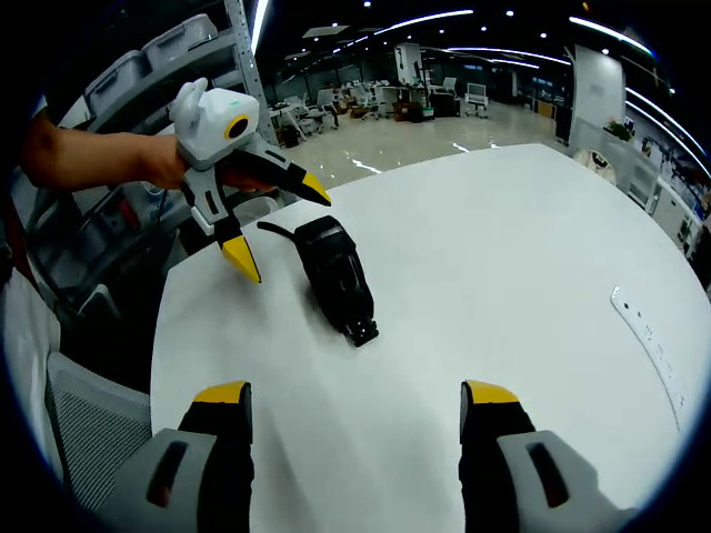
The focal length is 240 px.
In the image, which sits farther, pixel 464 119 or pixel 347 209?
pixel 464 119

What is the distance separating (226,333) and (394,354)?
187mm

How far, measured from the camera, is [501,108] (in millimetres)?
4225

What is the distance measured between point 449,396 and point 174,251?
1482mm

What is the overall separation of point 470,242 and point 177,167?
1.122ft

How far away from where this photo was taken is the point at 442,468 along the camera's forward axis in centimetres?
12.0

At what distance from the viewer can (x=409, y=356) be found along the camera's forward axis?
19.0 centimetres

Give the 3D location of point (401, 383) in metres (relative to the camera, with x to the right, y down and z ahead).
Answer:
(0.034, 0.090, 0.175)

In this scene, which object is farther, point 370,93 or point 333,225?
point 370,93

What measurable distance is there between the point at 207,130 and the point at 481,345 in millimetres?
300

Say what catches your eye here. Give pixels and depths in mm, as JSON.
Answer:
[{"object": "tape measure", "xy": [336, 279], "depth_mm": 182}]

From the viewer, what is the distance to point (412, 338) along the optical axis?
201 mm

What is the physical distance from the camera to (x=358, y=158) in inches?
103.84

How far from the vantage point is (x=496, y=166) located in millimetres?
427

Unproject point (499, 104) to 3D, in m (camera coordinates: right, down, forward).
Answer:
(3.747, -4.539, 4.271)

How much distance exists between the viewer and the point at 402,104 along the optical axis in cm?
354.3

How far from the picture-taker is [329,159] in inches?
108.76

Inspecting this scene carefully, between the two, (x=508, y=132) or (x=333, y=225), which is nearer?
(x=333, y=225)
